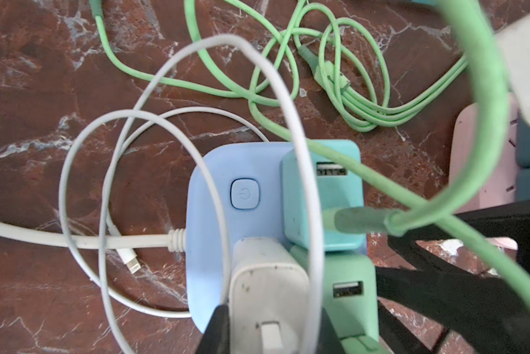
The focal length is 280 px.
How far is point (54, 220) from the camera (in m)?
0.16
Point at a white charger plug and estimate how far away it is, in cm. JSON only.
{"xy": [266, 282], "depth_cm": 7.7}
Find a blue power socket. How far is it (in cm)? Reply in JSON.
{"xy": [212, 217], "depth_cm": 14.4}
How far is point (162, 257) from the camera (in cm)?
16.9
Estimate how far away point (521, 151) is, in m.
0.18
